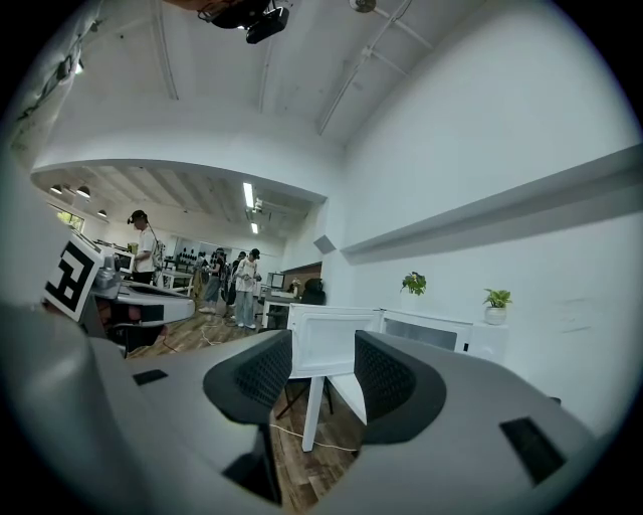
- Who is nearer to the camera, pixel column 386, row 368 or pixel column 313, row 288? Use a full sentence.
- Measured from the camera, the closer of pixel column 386, row 368 and pixel column 313, row 288 is pixel column 386, row 368.
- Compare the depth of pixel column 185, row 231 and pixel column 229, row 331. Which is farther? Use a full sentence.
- When pixel column 185, row 231 and pixel column 229, row 331 are compared by camera distance, the farther is pixel column 185, row 231.
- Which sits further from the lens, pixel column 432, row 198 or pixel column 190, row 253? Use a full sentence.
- Comparing pixel column 190, row 253 with pixel column 432, row 198, the object at greater depth is pixel column 190, row 253.
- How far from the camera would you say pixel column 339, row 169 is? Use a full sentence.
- The z-distance from the camera to pixel column 339, row 169 is 198 centimeters.
